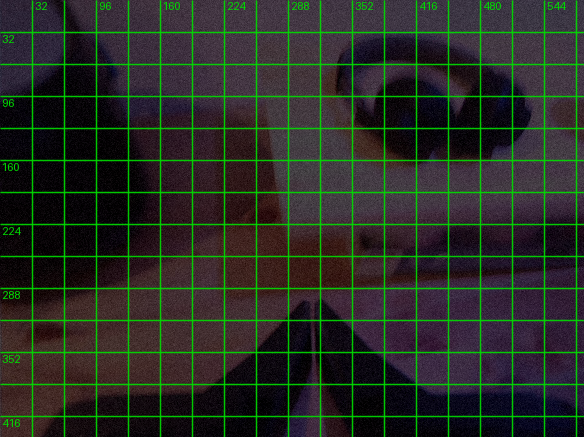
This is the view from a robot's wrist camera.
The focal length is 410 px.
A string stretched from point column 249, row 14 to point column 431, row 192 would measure 35.3cm.
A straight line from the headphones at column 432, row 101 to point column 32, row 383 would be 42.1cm long.
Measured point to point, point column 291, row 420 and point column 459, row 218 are 29.0cm apart.
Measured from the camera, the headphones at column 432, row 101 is 33.1cm away.
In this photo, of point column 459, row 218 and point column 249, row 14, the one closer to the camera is point column 459, row 218.
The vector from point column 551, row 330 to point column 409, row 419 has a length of 45.3cm.
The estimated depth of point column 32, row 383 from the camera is 36.7cm.
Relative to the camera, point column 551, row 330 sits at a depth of 42.7cm.
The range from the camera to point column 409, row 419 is 5.3cm.
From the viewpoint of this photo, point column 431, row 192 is 34.4cm away.
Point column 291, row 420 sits 9.1cm from the camera.
